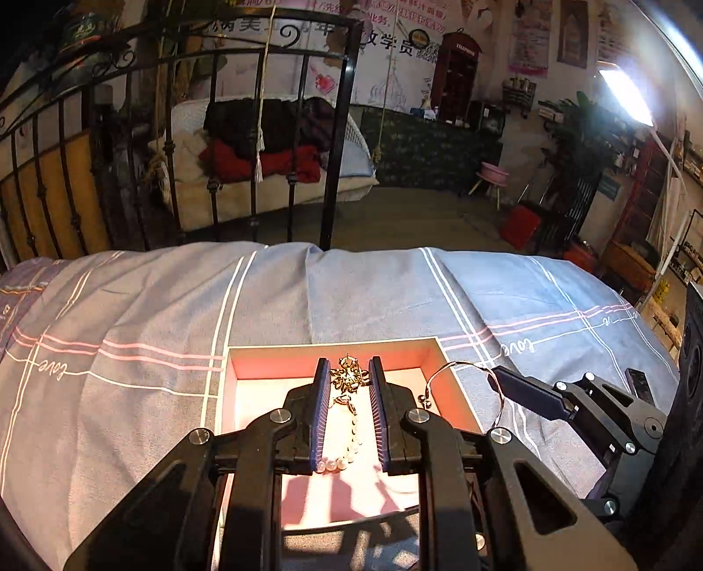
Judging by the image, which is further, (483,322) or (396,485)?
(483,322)

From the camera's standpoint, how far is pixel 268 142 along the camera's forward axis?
3.782 feet

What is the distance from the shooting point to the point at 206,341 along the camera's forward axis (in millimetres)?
257

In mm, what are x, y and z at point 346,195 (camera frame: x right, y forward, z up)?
(-27, 1322, 517)

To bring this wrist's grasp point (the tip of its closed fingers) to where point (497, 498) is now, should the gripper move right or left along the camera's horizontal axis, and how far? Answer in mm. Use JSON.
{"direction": "right", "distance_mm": 38}

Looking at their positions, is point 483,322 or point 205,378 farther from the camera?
point 483,322

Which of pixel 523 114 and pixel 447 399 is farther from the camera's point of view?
pixel 523 114

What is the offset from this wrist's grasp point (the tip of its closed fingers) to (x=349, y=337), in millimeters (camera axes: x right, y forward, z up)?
(-1, 170, -12)

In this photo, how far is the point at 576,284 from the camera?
0.482 metres

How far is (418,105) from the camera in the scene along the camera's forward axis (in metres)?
2.254

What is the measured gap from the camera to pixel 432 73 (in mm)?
2028

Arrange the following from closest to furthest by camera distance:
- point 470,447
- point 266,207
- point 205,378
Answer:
point 470,447 → point 205,378 → point 266,207

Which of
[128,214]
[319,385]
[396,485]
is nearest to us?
[319,385]

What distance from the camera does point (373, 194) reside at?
2075mm

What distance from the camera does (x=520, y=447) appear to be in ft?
0.192

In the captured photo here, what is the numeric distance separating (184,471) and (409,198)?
236.5 centimetres

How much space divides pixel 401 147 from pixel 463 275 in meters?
2.126

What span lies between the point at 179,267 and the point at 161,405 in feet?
0.675

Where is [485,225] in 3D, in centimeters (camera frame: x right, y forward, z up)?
(113.0, 202.8, 60.2)

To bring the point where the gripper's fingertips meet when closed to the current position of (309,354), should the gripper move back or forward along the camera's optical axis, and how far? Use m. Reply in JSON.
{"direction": "forward", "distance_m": 0.101}

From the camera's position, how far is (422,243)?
1.565 m

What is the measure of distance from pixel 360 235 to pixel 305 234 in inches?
13.70

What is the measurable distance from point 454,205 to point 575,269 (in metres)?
1.903

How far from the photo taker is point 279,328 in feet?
0.958

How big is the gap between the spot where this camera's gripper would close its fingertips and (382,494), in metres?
0.135

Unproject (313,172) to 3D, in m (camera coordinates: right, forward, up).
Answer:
(-0.182, 1.184, 0.590)

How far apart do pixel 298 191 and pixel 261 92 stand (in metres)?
0.681
